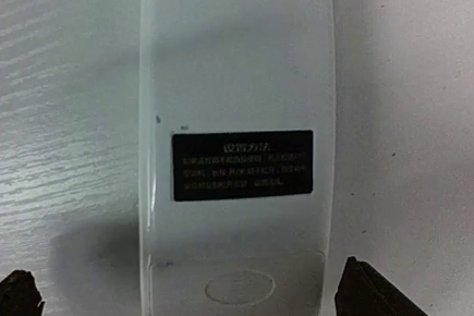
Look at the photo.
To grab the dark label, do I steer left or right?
right
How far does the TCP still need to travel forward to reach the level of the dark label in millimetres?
around 16mm
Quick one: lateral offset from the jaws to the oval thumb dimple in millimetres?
16mm to the right
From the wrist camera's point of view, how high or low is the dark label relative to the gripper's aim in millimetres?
33mm up
